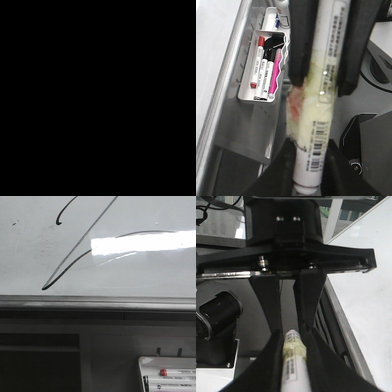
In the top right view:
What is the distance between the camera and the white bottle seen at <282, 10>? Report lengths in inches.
Its depth is about 23.4 inches.

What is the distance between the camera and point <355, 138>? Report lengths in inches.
Its depth is about 39.1 inches.

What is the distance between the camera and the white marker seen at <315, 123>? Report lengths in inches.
Its depth is about 3.6 inches.

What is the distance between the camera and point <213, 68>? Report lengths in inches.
Its depth is about 13.6 inches.

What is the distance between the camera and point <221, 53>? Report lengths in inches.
Its depth is about 14.0 inches.

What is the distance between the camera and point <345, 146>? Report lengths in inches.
Its depth is about 38.8 inches.

